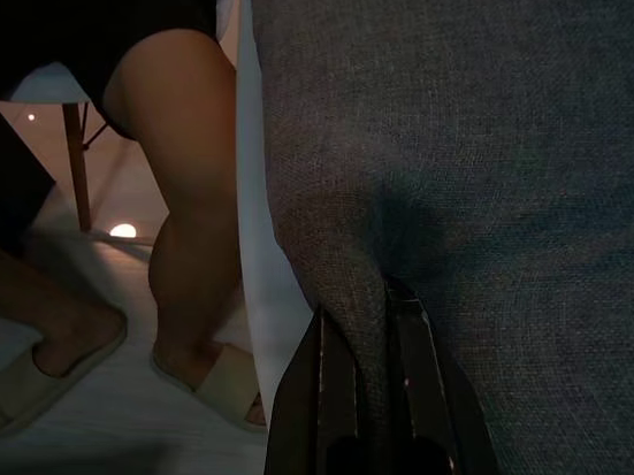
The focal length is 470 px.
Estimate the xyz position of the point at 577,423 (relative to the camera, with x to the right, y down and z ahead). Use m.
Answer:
(0.049, 0.035, 0.087)

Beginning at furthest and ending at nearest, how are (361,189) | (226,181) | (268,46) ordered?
(226,181) → (268,46) → (361,189)

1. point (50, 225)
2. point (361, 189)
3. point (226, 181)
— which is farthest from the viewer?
point (50, 225)

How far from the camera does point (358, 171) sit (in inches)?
3.98

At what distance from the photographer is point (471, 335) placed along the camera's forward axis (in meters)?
0.101

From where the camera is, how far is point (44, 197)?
1052 millimetres

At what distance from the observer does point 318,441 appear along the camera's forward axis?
0.062m

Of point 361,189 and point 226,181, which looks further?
point 226,181

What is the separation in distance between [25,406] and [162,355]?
25.0 centimetres

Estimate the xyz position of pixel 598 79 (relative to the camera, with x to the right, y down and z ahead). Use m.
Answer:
(0.069, -0.039, 0.113)

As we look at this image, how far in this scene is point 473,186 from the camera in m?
0.108

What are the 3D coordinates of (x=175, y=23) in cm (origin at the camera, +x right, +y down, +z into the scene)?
(-13.9, -21.1, 46.9)

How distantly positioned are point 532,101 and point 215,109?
0.376 metres

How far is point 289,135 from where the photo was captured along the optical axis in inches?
4.48

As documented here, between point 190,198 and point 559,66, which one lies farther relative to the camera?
point 190,198

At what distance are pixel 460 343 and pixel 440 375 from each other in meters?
0.034

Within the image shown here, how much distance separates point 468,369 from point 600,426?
0.025 meters

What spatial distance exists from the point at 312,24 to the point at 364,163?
0.168ft

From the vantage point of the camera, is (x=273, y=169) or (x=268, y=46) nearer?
(x=273, y=169)

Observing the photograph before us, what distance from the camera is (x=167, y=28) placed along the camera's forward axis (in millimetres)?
466

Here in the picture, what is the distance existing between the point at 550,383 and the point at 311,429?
0.180ft

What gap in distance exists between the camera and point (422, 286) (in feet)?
0.357

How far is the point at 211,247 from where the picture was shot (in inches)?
20.07
